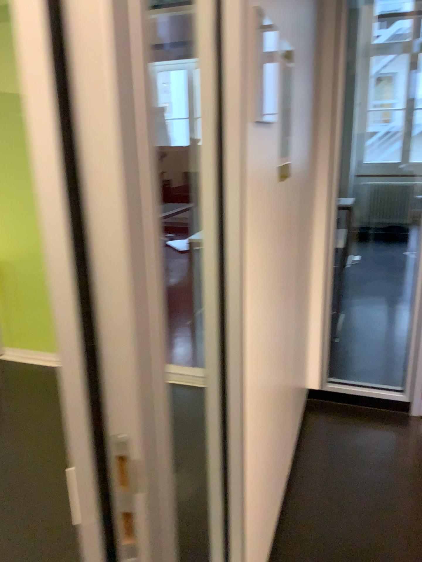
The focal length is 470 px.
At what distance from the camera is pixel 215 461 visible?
3.69 ft

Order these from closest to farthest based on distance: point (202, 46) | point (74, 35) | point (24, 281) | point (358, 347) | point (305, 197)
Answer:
point (74, 35) < point (202, 46) < point (305, 197) < point (24, 281) < point (358, 347)

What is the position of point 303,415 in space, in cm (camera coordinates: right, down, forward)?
(53, 79, 263)

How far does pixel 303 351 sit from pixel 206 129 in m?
2.03

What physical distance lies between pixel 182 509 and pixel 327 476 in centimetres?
69

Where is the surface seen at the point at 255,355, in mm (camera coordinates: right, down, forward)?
(119, 214, 1234)

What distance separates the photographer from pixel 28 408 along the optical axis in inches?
107

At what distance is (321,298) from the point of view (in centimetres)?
262

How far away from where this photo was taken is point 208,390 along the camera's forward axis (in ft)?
3.32

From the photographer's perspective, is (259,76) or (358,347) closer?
(259,76)

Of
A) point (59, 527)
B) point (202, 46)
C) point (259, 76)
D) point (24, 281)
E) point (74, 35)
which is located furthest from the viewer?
point (24, 281)

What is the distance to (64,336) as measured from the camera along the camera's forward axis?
0.53 metres

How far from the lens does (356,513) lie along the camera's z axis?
73.7 inches

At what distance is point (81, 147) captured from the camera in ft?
1.53

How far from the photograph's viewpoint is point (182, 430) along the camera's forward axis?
83.5 inches

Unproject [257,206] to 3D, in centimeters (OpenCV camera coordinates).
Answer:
(11, -16, 111)

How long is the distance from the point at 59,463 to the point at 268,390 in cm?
124

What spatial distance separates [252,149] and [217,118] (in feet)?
0.33

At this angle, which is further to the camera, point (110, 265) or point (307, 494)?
point (307, 494)

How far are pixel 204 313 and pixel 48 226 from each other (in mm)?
541

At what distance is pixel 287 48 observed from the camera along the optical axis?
5.20 ft

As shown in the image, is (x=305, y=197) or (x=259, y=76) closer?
(x=259, y=76)

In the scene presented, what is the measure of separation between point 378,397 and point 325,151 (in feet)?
4.54
